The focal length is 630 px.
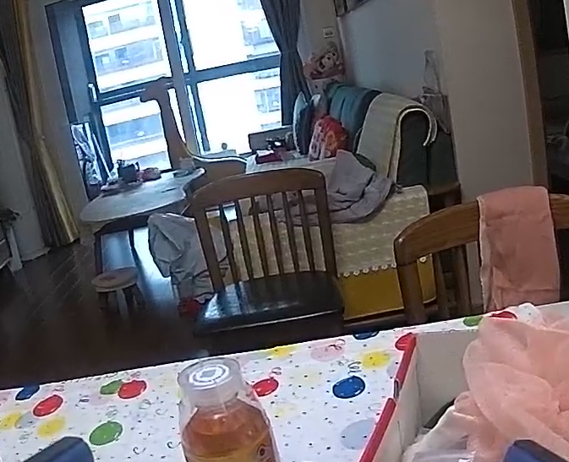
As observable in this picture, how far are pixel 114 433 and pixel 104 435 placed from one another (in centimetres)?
1.3

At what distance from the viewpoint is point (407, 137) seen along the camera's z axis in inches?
87.20

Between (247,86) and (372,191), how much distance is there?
3.156 meters

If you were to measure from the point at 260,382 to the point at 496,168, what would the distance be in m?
1.739

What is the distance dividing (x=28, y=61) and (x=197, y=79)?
4.603 ft

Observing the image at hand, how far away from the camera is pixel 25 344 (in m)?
3.145

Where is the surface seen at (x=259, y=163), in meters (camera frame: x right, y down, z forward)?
(-0.176, -0.470, 4.366)

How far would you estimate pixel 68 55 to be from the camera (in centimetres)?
492.2

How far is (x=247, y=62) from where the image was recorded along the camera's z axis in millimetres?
4989

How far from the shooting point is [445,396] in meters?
0.580

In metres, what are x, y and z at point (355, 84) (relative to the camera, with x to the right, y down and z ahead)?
(0.483, -1.024, 4.280)

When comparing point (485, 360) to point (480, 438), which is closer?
point (480, 438)

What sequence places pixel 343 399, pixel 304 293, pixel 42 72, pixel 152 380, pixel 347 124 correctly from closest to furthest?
pixel 343 399
pixel 152 380
pixel 304 293
pixel 347 124
pixel 42 72

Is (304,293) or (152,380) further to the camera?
(304,293)

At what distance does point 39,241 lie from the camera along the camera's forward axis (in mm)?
4864

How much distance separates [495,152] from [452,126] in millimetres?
194

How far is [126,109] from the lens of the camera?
16.667 ft

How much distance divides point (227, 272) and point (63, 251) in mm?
3106

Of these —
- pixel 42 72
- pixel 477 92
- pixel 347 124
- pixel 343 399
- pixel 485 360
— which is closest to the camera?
pixel 485 360

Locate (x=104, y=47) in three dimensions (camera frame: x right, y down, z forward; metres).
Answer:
(-1.490, -1.547, 4.963)

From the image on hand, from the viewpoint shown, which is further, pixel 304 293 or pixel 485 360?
pixel 304 293

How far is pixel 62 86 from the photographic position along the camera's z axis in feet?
16.227

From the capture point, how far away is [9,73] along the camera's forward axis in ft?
15.396
